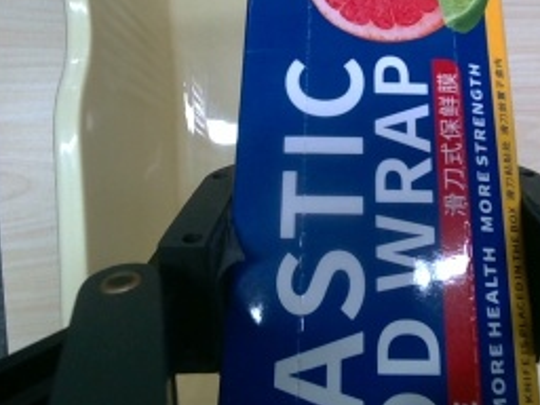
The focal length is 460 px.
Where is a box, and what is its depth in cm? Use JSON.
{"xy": [378, 332], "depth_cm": 8.0}
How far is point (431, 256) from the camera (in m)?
0.083
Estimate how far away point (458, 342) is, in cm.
7.9
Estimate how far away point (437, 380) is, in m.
0.077
